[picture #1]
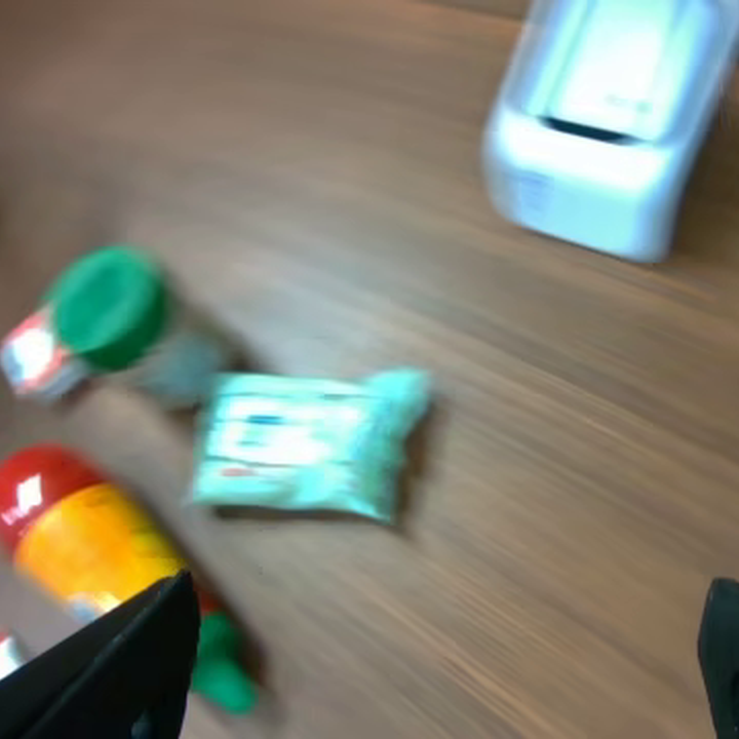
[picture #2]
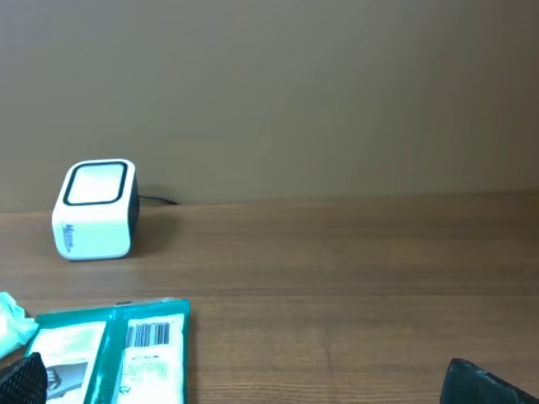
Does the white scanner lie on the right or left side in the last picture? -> left
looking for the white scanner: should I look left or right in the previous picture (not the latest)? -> right
